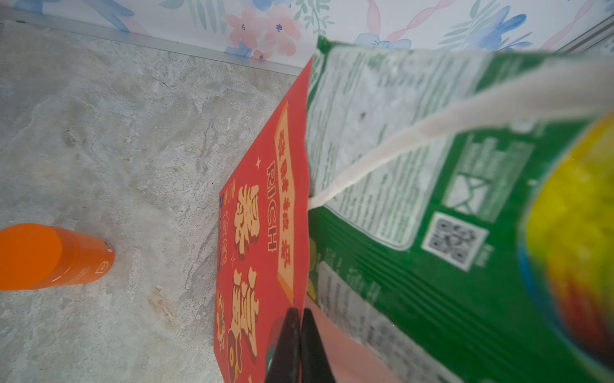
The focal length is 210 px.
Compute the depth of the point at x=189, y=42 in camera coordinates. 0.410 meters
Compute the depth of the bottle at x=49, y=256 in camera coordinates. 0.181 meters
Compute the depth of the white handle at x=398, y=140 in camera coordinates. 0.070 meters
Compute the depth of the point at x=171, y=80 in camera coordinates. 0.370 meters
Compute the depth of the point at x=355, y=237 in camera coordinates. 0.083 meters
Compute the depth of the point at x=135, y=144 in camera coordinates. 0.324 meters
